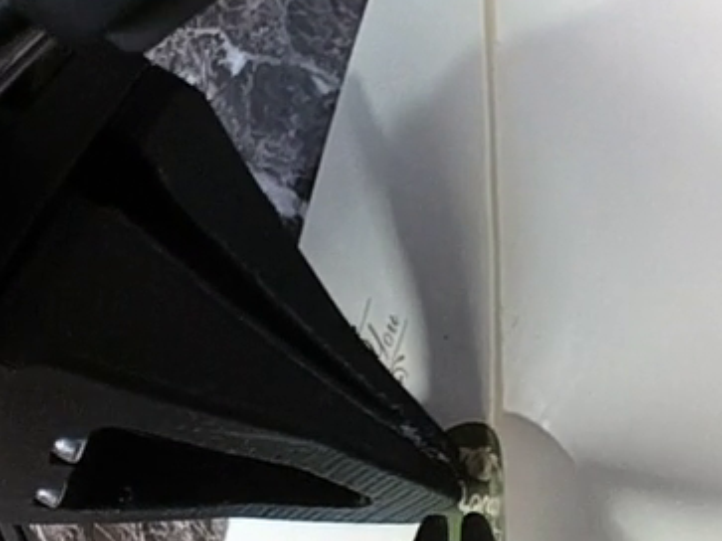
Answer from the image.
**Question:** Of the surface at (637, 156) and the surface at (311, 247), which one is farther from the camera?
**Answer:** the surface at (311, 247)

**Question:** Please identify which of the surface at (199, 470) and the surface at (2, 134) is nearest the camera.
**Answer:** the surface at (2, 134)

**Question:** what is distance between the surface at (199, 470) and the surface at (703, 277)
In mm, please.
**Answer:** 84mm

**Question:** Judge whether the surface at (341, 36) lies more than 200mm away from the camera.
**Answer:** no

